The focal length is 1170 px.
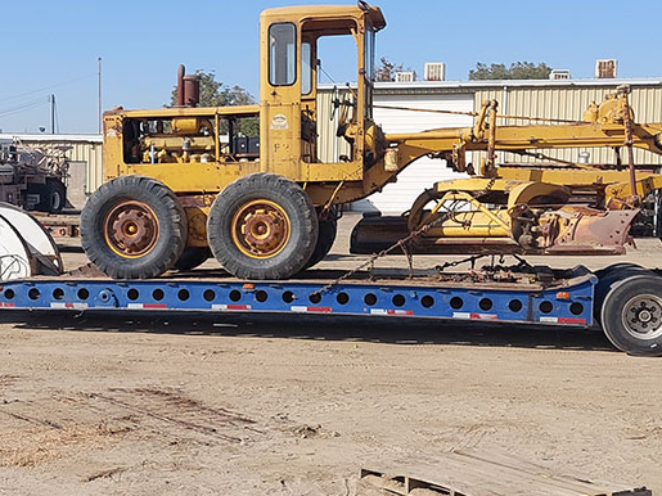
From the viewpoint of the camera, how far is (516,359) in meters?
11.5

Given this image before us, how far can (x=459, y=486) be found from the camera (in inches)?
257

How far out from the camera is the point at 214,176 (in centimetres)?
1217

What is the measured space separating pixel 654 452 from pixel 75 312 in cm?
722

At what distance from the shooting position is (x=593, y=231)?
11.6m

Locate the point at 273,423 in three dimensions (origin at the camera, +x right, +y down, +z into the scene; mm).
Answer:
(-416, 1255, 8431)

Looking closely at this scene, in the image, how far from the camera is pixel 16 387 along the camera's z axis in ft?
30.9

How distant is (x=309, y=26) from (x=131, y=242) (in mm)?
2831

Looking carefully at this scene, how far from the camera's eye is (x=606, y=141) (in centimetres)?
1206

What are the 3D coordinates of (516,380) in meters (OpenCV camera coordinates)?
(1.55, 1.14, 10.39)

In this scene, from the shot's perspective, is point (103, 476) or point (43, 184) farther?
point (43, 184)

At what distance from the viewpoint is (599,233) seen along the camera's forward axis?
1153cm

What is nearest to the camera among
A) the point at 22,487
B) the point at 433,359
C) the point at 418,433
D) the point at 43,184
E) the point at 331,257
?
the point at 22,487

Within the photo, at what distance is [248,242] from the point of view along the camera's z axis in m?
11.8

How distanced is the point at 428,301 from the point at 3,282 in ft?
14.9

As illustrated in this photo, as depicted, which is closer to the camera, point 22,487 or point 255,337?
point 22,487

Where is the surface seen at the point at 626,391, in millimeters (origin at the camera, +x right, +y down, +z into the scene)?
(2375, 1170, 10060)

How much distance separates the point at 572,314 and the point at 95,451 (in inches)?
218

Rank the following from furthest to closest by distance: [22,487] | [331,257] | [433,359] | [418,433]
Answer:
[331,257] > [433,359] > [418,433] > [22,487]

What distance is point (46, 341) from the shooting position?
11.8 meters

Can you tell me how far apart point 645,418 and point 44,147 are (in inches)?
1343

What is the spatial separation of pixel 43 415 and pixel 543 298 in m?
5.15

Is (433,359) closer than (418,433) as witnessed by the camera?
No
